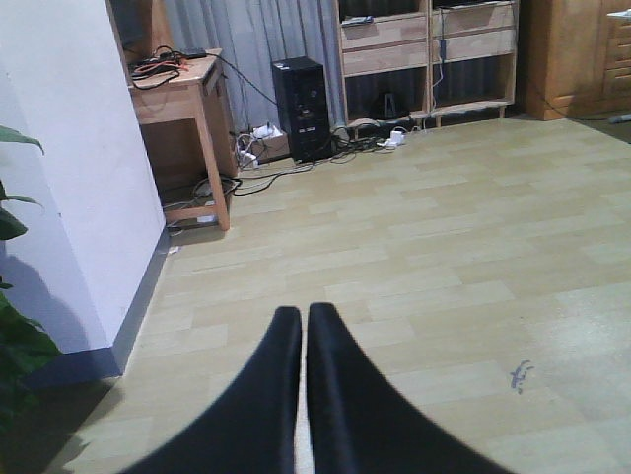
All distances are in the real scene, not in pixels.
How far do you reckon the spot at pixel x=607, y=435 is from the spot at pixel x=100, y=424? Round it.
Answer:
1.3 m.
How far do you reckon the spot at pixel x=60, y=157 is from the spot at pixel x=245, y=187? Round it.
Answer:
1.6 m.
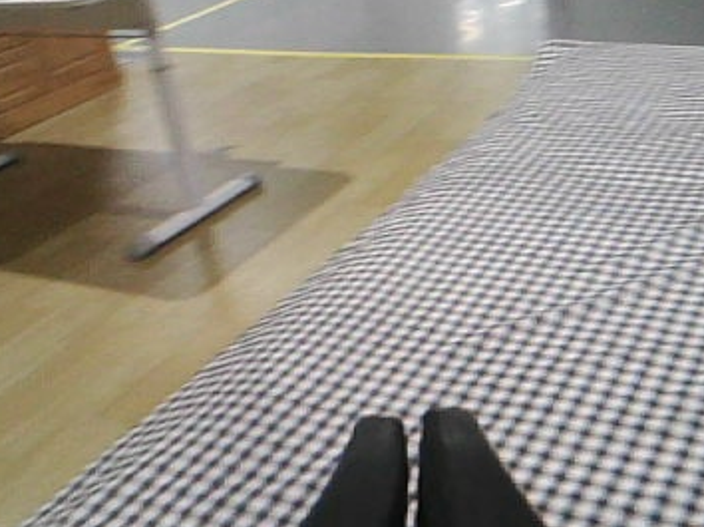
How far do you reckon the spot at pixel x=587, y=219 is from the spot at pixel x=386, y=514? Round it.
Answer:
1.2 m.
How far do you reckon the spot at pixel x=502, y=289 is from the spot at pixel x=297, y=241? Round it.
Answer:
1.4 m.
